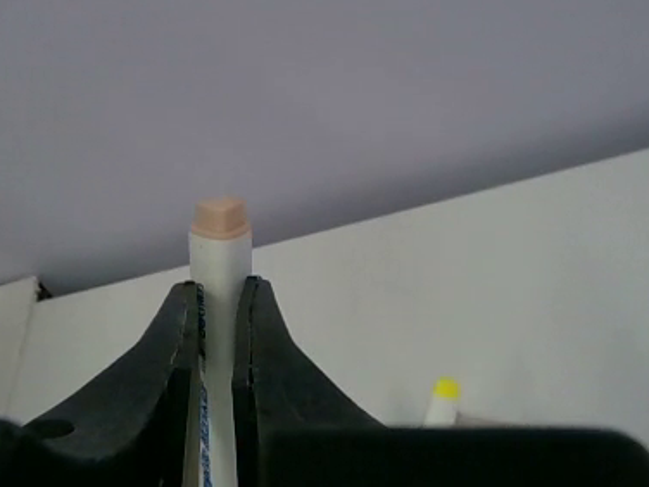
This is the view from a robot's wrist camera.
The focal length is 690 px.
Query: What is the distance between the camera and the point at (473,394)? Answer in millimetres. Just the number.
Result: 387
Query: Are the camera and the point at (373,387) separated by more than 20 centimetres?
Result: yes
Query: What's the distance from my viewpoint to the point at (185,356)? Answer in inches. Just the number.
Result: 3.9
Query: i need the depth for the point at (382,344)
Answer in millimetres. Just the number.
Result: 422
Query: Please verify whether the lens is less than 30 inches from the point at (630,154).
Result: yes
